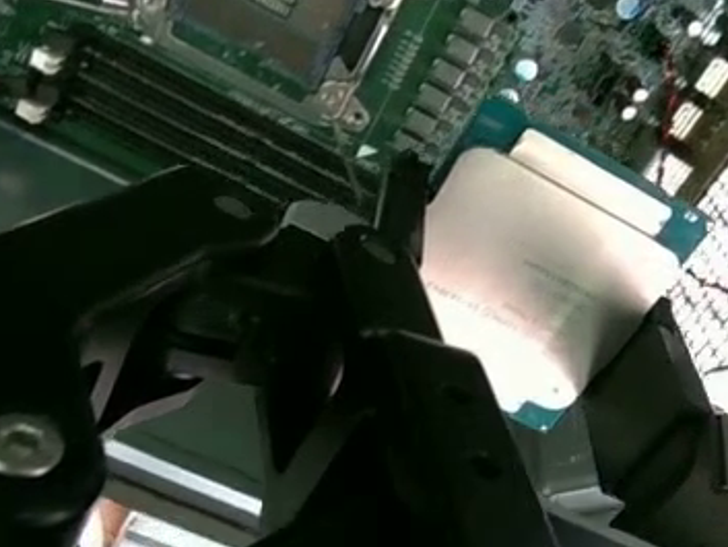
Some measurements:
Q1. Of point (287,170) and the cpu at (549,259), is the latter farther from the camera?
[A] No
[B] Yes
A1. [A]

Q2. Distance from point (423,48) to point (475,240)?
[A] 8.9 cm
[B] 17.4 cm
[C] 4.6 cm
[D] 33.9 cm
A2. [B]

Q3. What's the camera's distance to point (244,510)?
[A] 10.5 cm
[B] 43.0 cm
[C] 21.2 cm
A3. [C]

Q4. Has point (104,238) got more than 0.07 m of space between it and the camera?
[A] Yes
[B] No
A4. [A]

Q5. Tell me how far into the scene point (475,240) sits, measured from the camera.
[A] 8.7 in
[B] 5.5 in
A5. [B]

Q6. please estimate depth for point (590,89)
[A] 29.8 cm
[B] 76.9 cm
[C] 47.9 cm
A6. [A]

